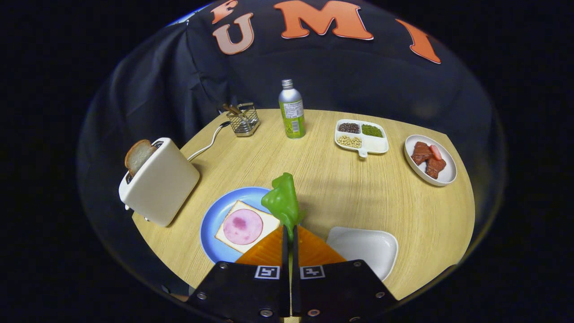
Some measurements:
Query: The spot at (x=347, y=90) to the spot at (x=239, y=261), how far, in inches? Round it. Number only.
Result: 26
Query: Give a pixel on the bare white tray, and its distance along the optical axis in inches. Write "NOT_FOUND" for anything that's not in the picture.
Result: (x=364, y=246), 8 inches
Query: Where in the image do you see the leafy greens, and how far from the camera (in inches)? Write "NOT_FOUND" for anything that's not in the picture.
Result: (x=282, y=201), 6 inches
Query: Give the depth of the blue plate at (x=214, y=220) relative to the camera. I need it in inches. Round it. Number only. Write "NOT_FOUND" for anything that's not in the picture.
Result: 10
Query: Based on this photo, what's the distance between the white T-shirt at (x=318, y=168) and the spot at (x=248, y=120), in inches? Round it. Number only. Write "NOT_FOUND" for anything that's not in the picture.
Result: NOT_FOUND
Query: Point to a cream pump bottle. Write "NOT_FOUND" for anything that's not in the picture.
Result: NOT_FOUND
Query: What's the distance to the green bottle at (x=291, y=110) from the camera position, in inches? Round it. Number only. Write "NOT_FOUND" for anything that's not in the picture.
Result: 14
